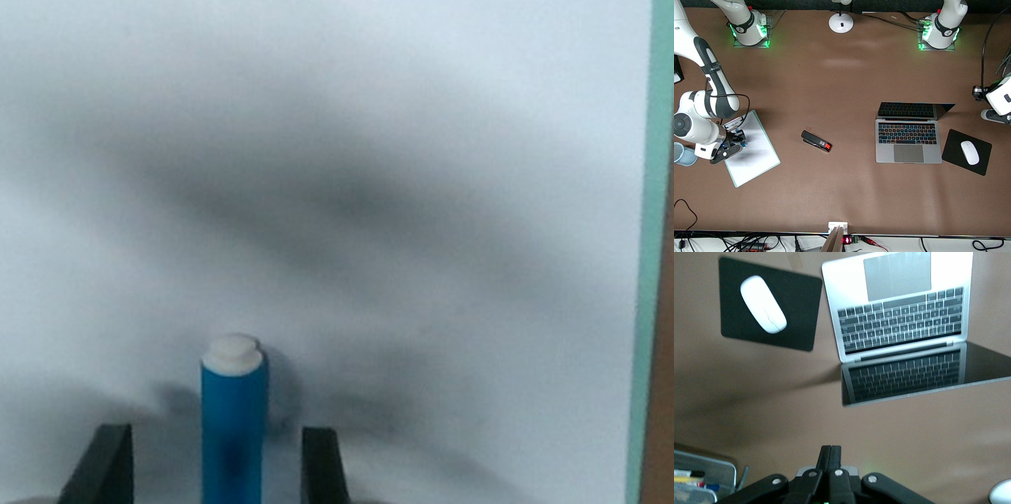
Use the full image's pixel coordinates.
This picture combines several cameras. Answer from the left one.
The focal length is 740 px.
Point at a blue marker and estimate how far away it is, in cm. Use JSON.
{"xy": [231, 487], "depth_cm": 18.5}
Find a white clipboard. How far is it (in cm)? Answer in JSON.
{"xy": [227, 31], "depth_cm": 17.9}
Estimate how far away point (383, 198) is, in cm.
18.4
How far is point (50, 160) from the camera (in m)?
0.188
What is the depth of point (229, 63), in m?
0.181
